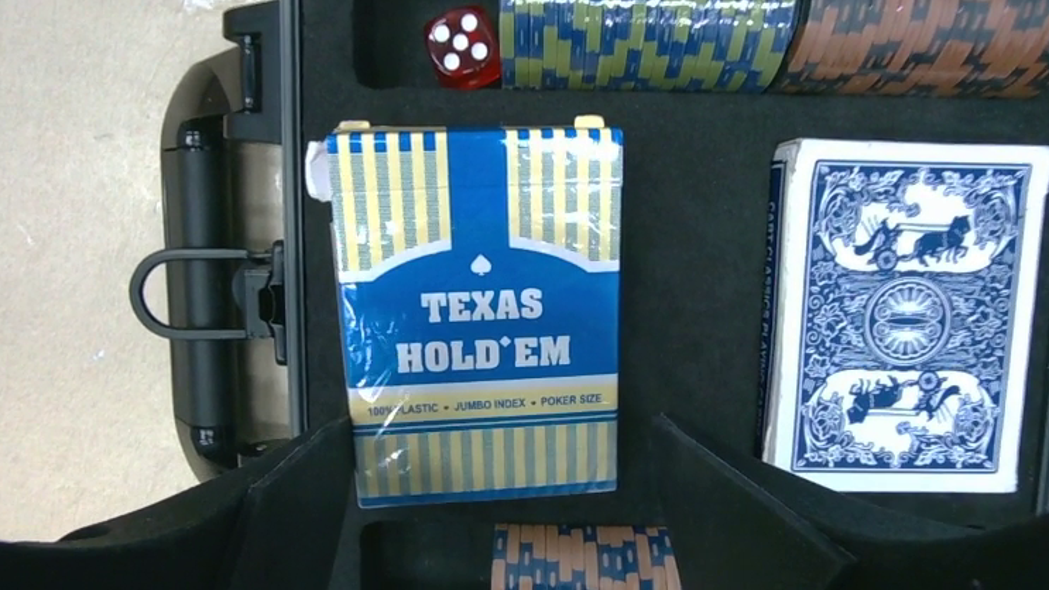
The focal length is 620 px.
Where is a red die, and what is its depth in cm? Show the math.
Pixel: (463, 45)
Endpoints: (453, 10), (473, 88)
Span in the image = √((473 - 453)² + (88 - 10)²) = 81 px
Real span ≈ 2.0 cm
Depth = focal length · real span / span in the image = 620 · 2.0 / 81 = 15.3 cm
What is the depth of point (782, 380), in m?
0.156
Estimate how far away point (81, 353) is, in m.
0.217
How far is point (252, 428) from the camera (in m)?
0.204
